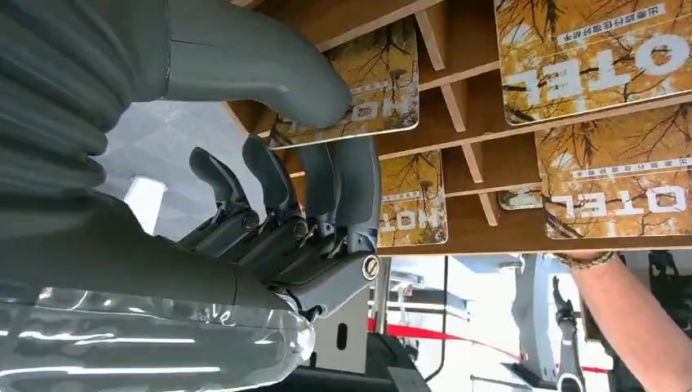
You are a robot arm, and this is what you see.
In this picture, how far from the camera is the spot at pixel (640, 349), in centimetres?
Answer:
Roughly 42.2 centimetres.
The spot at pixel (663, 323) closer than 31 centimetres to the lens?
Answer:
No.
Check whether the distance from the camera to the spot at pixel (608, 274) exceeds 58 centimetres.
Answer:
No.
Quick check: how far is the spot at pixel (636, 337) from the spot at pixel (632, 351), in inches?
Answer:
1.0 inches or so.
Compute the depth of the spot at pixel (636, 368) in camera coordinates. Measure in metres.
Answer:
Looks like 0.437 metres.
